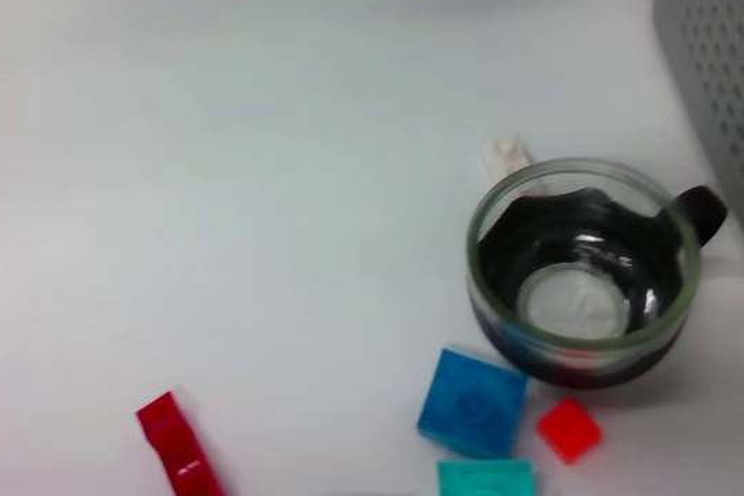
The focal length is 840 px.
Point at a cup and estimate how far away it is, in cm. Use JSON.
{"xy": [584, 252], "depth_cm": 32.9}
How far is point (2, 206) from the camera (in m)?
0.410
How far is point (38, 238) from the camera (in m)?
0.394
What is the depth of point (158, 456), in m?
0.315
